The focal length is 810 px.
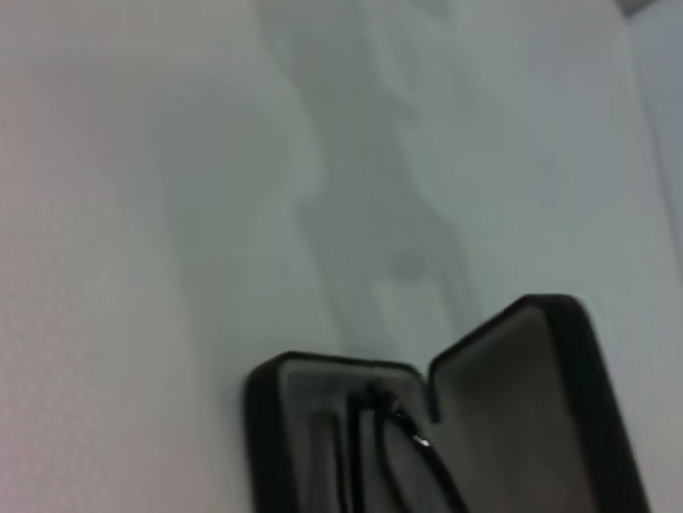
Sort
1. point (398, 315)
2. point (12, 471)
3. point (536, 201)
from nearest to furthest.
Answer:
1. point (12, 471)
2. point (398, 315)
3. point (536, 201)

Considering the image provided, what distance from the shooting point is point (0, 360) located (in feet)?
0.589

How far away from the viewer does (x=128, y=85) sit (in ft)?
0.754

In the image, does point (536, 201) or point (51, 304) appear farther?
point (536, 201)

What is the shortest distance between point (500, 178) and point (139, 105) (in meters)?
0.191

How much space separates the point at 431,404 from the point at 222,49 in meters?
0.132

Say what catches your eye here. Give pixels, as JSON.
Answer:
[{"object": "glasses", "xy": [447, 484]}, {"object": "case", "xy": [536, 454]}]

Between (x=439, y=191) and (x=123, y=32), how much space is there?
14.3 centimetres

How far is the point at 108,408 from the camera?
195 mm

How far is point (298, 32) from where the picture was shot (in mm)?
296

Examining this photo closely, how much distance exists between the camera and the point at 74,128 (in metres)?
0.213

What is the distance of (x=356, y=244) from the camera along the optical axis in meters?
0.279

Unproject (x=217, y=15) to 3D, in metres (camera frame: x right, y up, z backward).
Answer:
(-0.039, 0.077, -0.266)

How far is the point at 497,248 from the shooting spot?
1.137 feet

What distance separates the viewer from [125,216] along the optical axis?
0.216 meters

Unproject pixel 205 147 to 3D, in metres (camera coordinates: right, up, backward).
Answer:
(-0.040, 0.032, -0.243)

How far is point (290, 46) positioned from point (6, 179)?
124mm

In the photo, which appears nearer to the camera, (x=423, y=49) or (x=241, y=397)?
(x=241, y=397)
